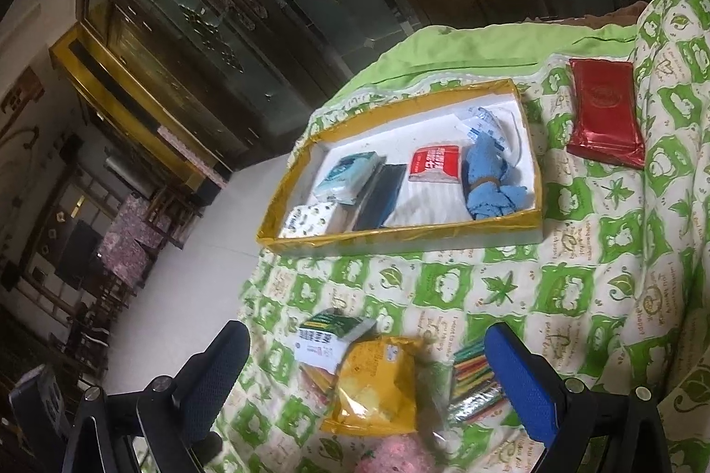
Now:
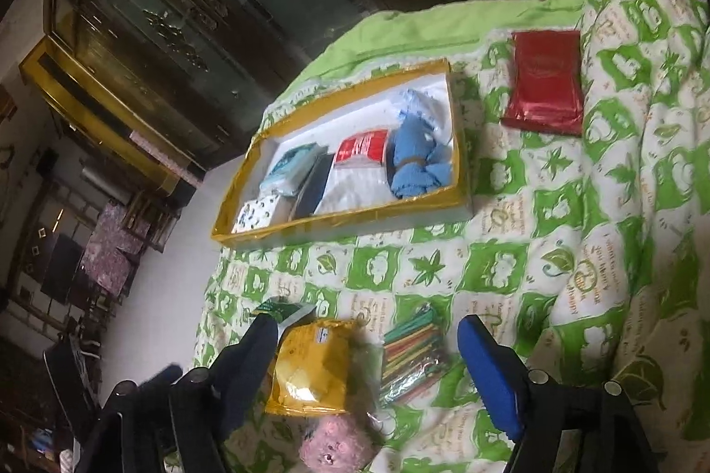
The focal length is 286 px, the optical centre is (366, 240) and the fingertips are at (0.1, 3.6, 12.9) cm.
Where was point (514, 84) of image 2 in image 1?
[576, 111]
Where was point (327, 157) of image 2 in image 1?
[393, 168]
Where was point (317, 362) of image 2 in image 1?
[388, 381]
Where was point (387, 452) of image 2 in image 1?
[454, 471]
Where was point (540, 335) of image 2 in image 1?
[611, 354]
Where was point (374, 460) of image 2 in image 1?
out of view
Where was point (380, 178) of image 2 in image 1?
[457, 195]
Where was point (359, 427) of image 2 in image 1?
[424, 446]
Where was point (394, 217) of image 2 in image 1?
[465, 235]
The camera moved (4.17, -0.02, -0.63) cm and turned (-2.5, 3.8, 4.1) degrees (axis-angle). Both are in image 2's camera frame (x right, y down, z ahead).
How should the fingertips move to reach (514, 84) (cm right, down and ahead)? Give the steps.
Match in image 1: (576, 111)
Lens distortion: too large to triangulate
Depth ≈ 21.1 cm
Right of the camera ≈ 13.7 cm
Down from the camera ≈ -14.5 cm
From the fingertips = (right, down, depth) - fingertips = (13.7, -14.5, 21.1) - (0.1, 3.6, 12.9) = (13.6, -18.1, 8.2) cm
Between the fingers? no
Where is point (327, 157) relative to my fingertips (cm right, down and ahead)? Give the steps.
Match in image 1: (393, 168)
Lens distortion: small
Corrected for the turn = (393, 168) rotated by (2.5, -3.8, -4.1) degrees = (368, 154)
Disparity in x = 368 - 327 = 41 px
Pixels from centre = 368 - 366 = 2 px
Depth = (focal length · move right - pixels from centre · move ahead) / disparity = (286 · 4.17 - 2 · (-0.63)) / 41 = (1192.62 - (-1.26)) / 41 = 1193.88 / 41 = 29.1 cm
Right of the camera ≈ -4.1 cm
Down from the camera ≈ -8.7 cm
From the fingertips = (right, down, depth) - fingertips = (-4.1, -8.7, 29.1) - (0.1, 3.6, 12.9) = (-4.2, -12.3, 16.2) cm
Between the fingers? no
